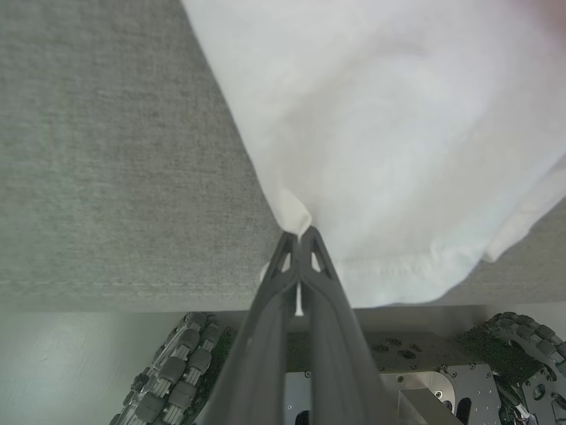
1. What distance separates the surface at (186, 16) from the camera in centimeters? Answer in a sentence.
Along the camera's viewing axis, the surface at (186, 16) is 7.3 centimeters out.
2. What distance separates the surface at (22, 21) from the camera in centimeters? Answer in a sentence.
Along the camera's viewing axis, the surface at (22, 21) is 6.8 centimeters out.
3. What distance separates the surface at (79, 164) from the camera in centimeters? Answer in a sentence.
Along the camera's viewing axis, the surface at (79, 164) is 8.5 centimeters out.
